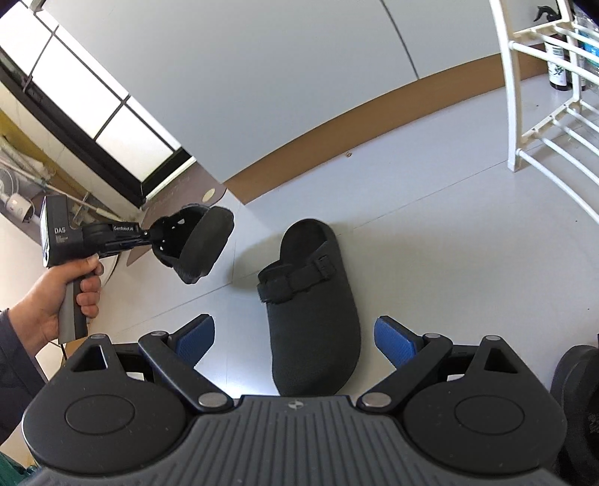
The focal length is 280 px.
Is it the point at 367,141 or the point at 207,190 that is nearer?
the point at 367,141

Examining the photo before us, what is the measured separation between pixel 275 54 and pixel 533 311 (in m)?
0.544

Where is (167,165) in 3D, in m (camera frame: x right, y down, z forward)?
(-0.578, -0.395, 1.110)

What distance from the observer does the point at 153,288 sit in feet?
2.432

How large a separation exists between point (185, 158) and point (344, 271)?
3.264 feet

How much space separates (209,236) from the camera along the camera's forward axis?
304mm

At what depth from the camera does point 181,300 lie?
62.5 centimetres

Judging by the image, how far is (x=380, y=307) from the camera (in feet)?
1.164

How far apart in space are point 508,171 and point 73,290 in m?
0.642

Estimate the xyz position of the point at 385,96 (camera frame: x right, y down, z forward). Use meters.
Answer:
(0.177, -0.311, 0.469)

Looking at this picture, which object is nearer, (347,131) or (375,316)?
(375,316)

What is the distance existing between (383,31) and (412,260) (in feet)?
1.324

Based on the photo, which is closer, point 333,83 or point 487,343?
point 487,343

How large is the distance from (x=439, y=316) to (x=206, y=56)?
0.545 m

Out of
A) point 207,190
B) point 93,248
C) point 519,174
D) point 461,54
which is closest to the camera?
point 93,248

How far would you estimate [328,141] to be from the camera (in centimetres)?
55.3

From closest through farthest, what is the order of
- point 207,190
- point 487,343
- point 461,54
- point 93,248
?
point 487,343
point 93,248
point 461,54
point 207,190

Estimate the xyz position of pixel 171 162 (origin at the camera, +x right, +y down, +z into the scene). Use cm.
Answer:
(-55.1, -40.4, 110.0)

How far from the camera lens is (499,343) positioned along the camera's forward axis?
0.235 feet

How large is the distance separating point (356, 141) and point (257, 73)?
9.99 inches

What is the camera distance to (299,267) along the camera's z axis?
0.347 metres

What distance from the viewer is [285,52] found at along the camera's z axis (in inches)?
15.47

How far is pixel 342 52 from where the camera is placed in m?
0.396
